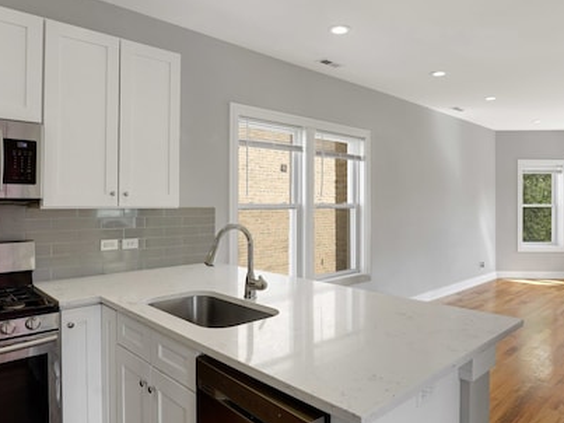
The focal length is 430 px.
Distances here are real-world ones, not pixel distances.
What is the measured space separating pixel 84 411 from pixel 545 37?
13.2 feet

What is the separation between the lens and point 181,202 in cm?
320

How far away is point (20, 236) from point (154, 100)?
3.61 feet

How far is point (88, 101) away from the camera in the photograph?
2414 millimetres

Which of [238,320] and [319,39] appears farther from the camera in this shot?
[319,39]

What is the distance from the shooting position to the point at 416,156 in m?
5.57

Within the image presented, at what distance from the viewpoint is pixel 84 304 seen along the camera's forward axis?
2.16m

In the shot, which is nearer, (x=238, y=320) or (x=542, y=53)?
(x=238, y=320)

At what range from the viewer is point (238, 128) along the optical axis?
357 cm

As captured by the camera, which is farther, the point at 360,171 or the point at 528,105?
the point at 528,105

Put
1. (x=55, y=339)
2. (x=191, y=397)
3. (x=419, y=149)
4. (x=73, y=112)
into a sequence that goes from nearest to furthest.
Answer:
(x=191, y=397) → (x=55, y=339) → (x=73, y=112) → (x=419, y=149)

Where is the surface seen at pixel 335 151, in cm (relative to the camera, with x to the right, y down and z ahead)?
(57, -64, 458)

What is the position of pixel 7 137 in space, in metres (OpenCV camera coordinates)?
(-1.34, -0.36, 2.15)

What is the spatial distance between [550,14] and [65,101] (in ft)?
10.3

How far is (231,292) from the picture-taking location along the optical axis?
7.40ft

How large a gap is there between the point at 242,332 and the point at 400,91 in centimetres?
419

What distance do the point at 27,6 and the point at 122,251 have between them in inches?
61.4

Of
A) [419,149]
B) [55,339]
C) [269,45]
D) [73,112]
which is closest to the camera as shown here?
[55,339]

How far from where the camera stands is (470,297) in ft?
20.1

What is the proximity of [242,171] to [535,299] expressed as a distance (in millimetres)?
4876

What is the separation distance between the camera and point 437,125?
6.02 metres

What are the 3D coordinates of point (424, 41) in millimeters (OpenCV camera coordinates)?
(1156, -1372, 3438)

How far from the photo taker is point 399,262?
5.29 meters
